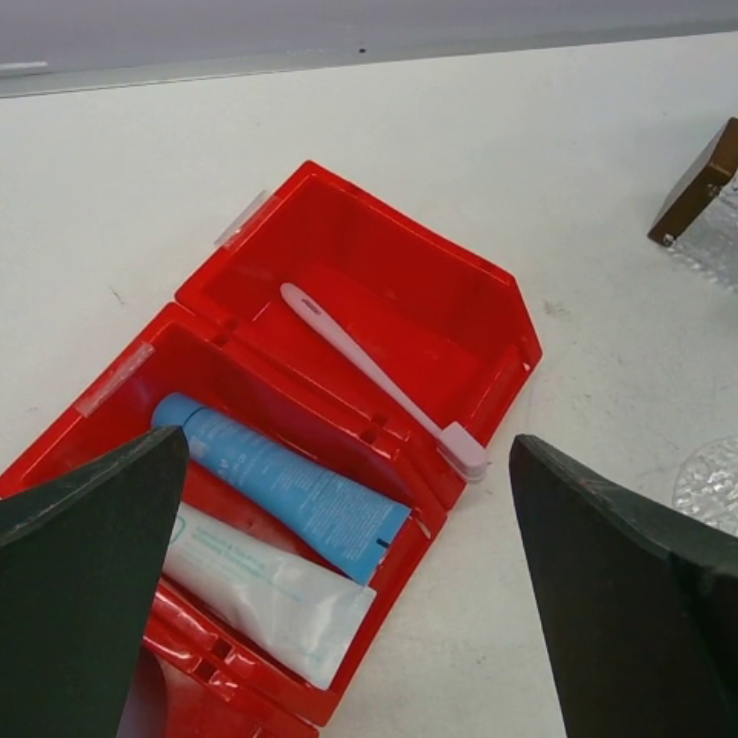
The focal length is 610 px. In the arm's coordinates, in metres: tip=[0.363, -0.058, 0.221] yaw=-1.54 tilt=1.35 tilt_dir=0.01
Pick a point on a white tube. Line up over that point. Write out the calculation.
White tube: pixel (299, 608)
Where the gripper would land: (321, 560)
Gap right in the picture ~ -0.009 m
Gap up in the picture ~ -0.023 m
Picture right, in the arm's axes = (cos(yaw), sin(yaw)) = (cos(-1.54), sin(-1.54)) = (0.031, -1.000)
Picture up, in the arm's axes = (-sin(yaw), cos(yaw)) = (1.000, 0.031)
Move = gap right * picture right + gap up * picture up = -0.009 * (0.031, -1.000) + (-0.023) * (1.000, 0.031) = (-0.023, 0.008) m
Goal = tip + move = (0.363, -0.058) + (-0.023, 0.008) = (0.340, -0.050) m
Distance to move = sqrt((-0.023)**2 + 0.008**2) = 0.024 m
Lined up to begin with (within 0.02 m)? 0.024 >= 0.02, so no
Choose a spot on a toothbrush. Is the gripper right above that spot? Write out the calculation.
Toothbrush: pixel (466, 454)
Where the gripper would land: (321, 560)
Gap right in the picture ~ 0.066 m
Gap up in the picture ~ 0.046 m
Picture right, in the arm's axes = (cos(yaw), sin(yaw)) = (cos(-1.54), sin(-1.54)) = (0.031, -1.000)
Picture up, in the arm's axes = (-sin(yaw), cos(yaw)) = (1.000, 0.031)
Move = gap right * picture right + gap up * picture up = 0.066 * (0.031, -1.000) + 0.046 * (1.000, 0.031) = (0.048, -0.065) m
Goal = tip + move = (0.363, -0.058) + (0.048, -0.065) = (0.411, -0.123) m
Distance to move = sqrt(0.048**2 + (-0.065)**2) = 0.081 m
Lined up (within 0.02 m)? 0.081 >= 0.02, so no
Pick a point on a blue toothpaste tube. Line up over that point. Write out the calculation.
Blue toothpaste tube: pixel (346, 521)
Where the gripper would land: (321, 560)
Gap right in the picture ~ 0.012 m
Gap up in the picture ~ 0.019 m
Picture right, in the arm's axes = (cos(yaw), sin(yaw)) = (cos(-1.54), sin(-1.54)) = (0.031, -1.000)
Picture up, in the arm's axes = (-sin(yaw), cos(yaw)) = (1.000, 0.031)
Move = gap right * picture right + gap up * picture up = 0.012 * (0.031, -1.000) + 0.019 * (1.000, 0.031) = (0.019, -0.011) m
Goal = tip + move = (0.363, -0.058) + (0.019, -0.011) = (0.382, -0.069) m
Distance to move = sqrt(0.019**2 + (-0.011)**2) = 0.022 m
Lined up to begin with (within 0.02 m)? 0.022 >= 0.02, so no
